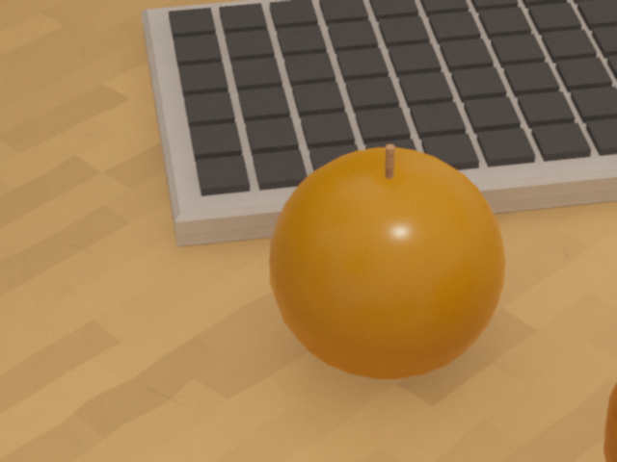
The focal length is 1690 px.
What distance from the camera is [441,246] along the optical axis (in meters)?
0.461

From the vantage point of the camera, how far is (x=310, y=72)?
0.596m

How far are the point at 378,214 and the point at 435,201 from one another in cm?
1.7

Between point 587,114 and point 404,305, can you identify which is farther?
point 587,114

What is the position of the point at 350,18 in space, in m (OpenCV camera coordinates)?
(0.016, -0.079, 0.625)

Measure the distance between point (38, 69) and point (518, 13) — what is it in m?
0.180

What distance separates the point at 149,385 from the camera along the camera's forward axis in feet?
1.632

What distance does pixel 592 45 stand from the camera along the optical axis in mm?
609

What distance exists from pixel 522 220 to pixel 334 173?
103mm

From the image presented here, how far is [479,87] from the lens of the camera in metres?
0.589

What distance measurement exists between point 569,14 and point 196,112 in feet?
0.487

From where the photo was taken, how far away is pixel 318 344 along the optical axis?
18.71 inches

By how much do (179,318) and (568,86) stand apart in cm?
16.6

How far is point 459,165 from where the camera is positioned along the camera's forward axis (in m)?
0.555

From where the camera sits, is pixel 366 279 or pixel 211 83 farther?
pixel 211 83

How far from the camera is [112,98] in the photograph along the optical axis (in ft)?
2.016

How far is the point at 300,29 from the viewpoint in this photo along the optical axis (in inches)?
24.36

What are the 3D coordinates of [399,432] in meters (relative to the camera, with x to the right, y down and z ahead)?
(0.026, 0.058, 0.482)

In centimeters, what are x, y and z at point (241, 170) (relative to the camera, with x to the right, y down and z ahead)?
(-2.2, -2.0, 55.1)

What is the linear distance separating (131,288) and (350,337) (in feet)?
0.310

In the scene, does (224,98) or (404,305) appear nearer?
(404,305)
